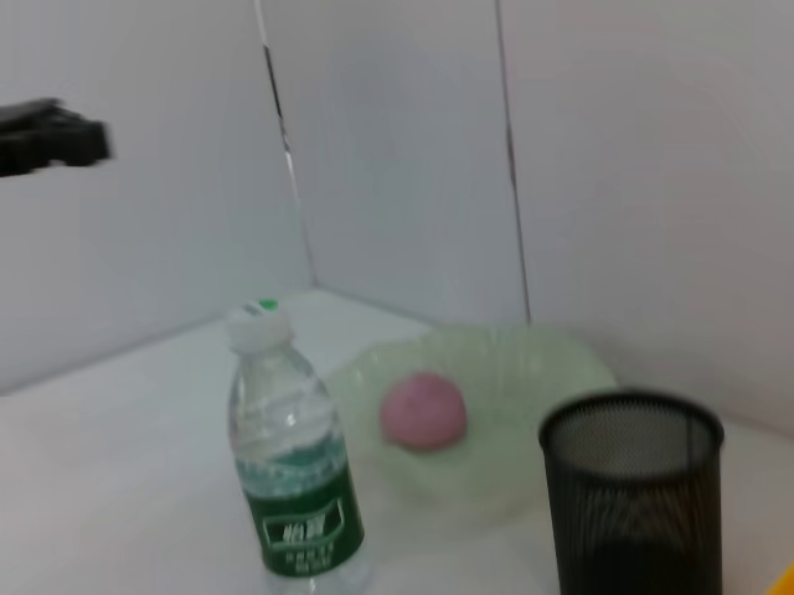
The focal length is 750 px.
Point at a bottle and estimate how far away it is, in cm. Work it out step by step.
Location: (292, 465)
Opposite edges: (233, 451), (341, 426)
Size in the image = √((341 - 233)² + (451 - 426)²) = 111 px
Actual size ≈ 5.8 cm
Depth = focal length · actual size / size in the image = 750 · 5.8 / 111 = 39.2 cm
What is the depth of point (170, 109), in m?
0.84
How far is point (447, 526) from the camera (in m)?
0.47
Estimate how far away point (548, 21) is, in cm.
53.8
